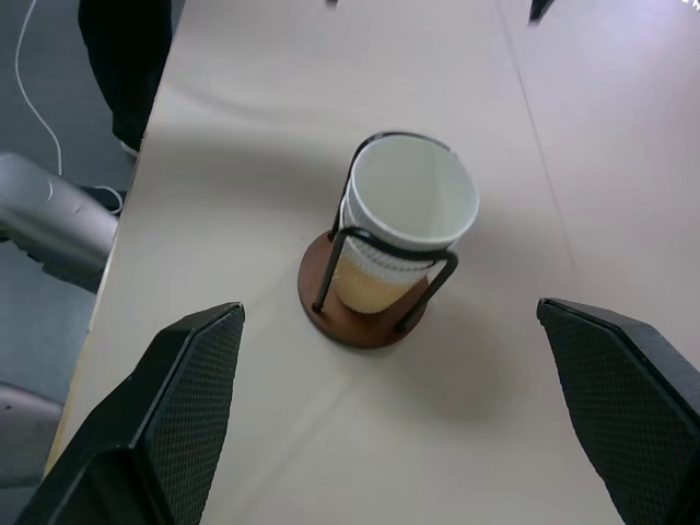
The real-world distance between point (675, 496) and point (54, 272) is approximately 59.2 centimeters.
The straight-line distance between point (587, 277) and point (305, 369) is 28.1 centimeters.
The straight-line distance between point (185, 106) and point (348, 368) is 27.9 centimeters.
The distance from the camera to point (348, 368) comes out to 31.7 centimeters.
From the viewpoint of this photo, point (587, 277) is 40.4 centimeters away.
From the lens, point (675, 496) is about 6.2 centimeters away.
